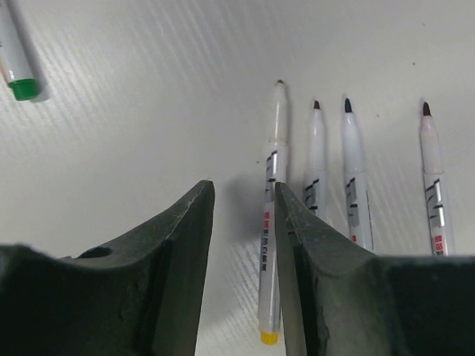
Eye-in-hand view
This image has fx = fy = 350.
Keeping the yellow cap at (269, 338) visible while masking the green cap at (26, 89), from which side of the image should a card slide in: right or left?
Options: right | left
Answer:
left
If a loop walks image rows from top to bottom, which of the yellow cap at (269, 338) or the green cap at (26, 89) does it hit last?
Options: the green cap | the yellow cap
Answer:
the yellow cap
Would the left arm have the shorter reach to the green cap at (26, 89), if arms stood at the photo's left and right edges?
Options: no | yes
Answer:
yes
